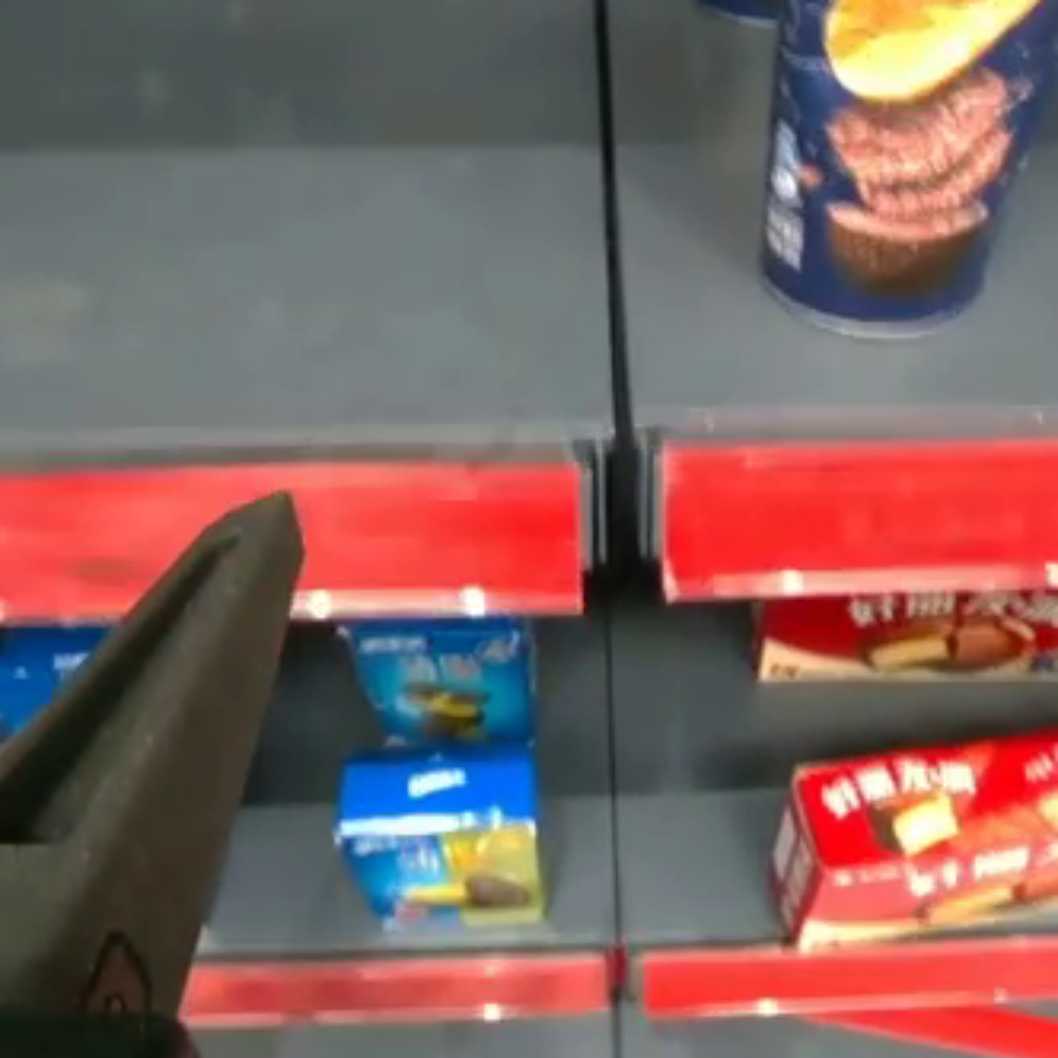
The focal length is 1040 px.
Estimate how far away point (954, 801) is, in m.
0.532
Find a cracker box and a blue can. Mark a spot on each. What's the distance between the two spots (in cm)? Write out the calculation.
Cracker box: at (938, 836), depth ~ 52.3 cm
Blue can: at (916, 71), depth ~ 24.2 cm
Difference in the image plane ~ 26.8 cm
Depth difference = 52.3 - 24.2 = 28.1 cm
Total distance = sqrt(difference in the image plane**2 + depth difference**2) = sqrt(26.8**2 + 28.1**2) = 38.8 cm
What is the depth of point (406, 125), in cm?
36.7
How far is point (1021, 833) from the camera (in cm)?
52.4
